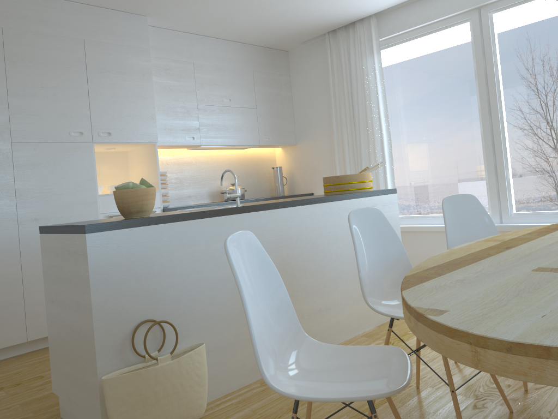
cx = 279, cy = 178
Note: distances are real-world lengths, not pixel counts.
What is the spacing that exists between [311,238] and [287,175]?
9.97 feet

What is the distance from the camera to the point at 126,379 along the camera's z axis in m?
1.99

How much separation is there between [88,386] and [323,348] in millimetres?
1153

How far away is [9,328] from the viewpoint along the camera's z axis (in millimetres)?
3418

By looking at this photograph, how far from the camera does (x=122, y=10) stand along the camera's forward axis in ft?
13.8

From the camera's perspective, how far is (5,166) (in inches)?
137

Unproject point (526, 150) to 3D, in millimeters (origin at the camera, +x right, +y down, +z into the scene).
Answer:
(2088, -238, 4076)

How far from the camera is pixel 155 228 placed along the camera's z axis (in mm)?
2282

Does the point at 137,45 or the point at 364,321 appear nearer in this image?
the point at 364,321

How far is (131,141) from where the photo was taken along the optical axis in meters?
4.18

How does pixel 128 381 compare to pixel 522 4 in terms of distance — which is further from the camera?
pixel 522 4

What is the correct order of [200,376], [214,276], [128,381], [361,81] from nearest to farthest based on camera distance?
[128,381] → [200,376] → [214,276] → [361,81]

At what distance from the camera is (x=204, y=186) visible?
5.37 m

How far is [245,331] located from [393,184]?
2751 mm

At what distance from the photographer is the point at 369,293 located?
2079 millimetres

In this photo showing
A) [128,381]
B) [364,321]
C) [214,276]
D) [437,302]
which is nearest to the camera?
[437,302]

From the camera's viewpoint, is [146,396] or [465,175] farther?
[465,175]

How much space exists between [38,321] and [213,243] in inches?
75.3

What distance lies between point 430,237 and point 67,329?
135 inches

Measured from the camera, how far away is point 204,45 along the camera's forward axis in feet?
16.6

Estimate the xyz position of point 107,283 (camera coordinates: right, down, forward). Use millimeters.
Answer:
(-747, 457, 2102)

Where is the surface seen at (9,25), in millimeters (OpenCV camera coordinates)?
(-1999, -1139, 3578)

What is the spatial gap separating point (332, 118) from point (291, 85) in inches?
32.9
